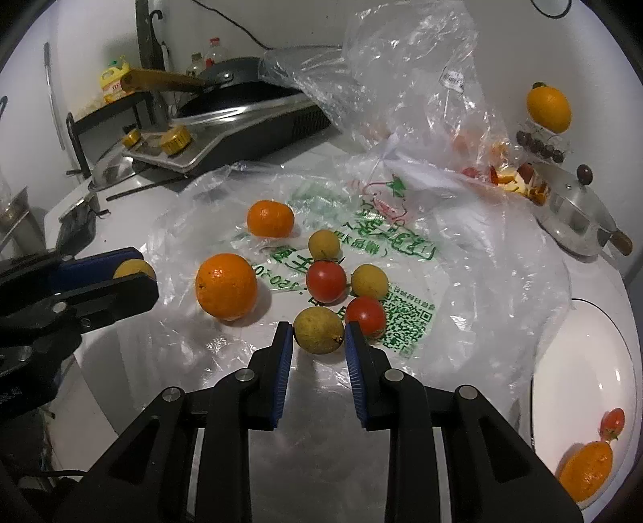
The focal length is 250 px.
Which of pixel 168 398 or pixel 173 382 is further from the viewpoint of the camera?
pixel 173 382

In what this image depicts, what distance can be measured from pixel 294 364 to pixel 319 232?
103 millimetres

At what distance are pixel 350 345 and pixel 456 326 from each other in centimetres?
9.8

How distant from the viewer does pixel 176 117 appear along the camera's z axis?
1.142 feet

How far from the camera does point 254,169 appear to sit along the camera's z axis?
0.229 m

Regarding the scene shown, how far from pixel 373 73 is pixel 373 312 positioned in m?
0.271

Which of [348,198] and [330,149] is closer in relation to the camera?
[348,198]

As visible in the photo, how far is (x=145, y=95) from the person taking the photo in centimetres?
66.0

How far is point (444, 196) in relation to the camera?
0.195m

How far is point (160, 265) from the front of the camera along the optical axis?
159mm

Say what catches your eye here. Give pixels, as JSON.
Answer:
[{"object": "flat clear plastic bag", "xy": [473, 281]}, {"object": "white plate", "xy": [578, 386]}, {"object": "small tomato", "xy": [613, 421]}, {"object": "lidded pot", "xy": [574, 217]}]

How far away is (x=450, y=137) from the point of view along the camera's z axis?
0.238 m

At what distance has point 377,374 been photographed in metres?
0.080

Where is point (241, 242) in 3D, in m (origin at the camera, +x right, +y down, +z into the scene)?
(-0.068, -0.018, 0.214)

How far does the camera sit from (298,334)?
118 millimetres

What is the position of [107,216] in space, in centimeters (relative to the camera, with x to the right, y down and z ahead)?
(-34.7, -7.7, 29.5)

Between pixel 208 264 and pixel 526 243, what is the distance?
0.729 ft
